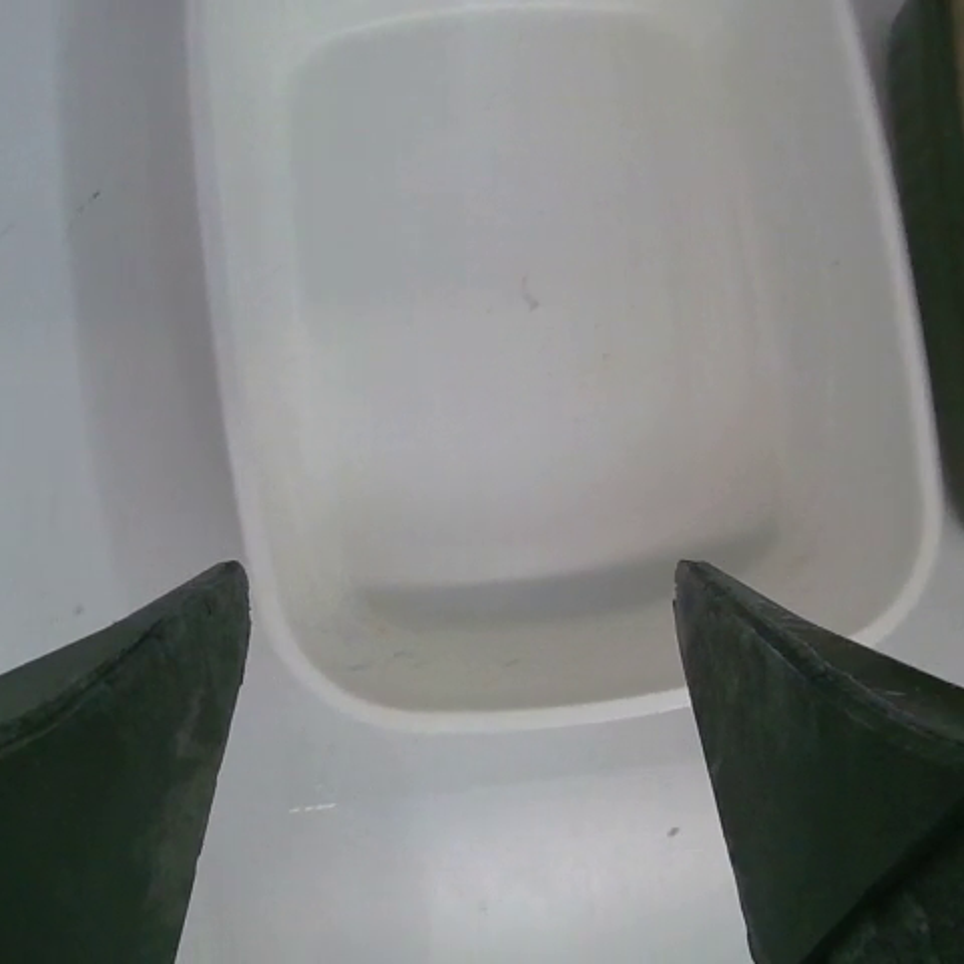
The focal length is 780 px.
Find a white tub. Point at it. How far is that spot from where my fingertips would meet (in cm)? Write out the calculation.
Where the fingertips would meet: at (460, 581), depth ≈ 14.9 cm
White tub: at (557, 276), depth ≈ 38.5 cm
Forward = object depth - fingertip depth = 38.5 - 14.9 = 23.6 cm
Right of the fingertips ≈ 4.4 cm
Down from the fingertips ≈ -12.1 cm
Total distance = √(forward² + right² + down²) = √(23.6² + 4.4² + (-12.1)²) = 26.9 cm
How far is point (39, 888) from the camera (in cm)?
7.6
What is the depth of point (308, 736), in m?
0.36
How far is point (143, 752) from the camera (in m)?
0.10
